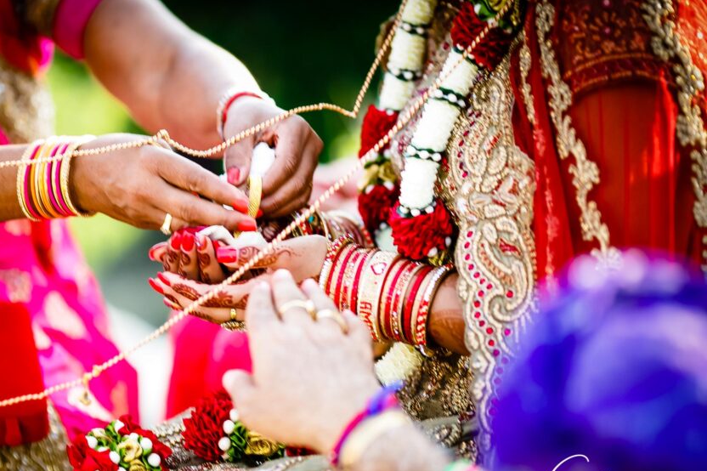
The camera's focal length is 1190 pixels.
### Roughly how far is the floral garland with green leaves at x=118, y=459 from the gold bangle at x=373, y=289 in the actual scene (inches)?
10.2

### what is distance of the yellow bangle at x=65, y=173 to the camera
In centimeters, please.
103.5

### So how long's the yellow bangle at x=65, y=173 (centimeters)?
6.4

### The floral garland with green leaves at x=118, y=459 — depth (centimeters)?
100.7

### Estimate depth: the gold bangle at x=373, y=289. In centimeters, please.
97.0

